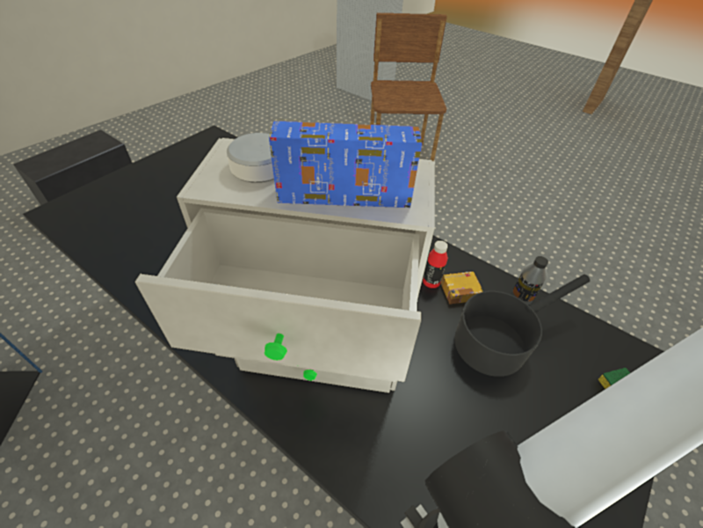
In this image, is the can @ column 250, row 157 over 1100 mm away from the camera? no
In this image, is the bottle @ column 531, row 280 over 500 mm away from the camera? yes
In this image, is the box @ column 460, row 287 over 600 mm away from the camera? yes
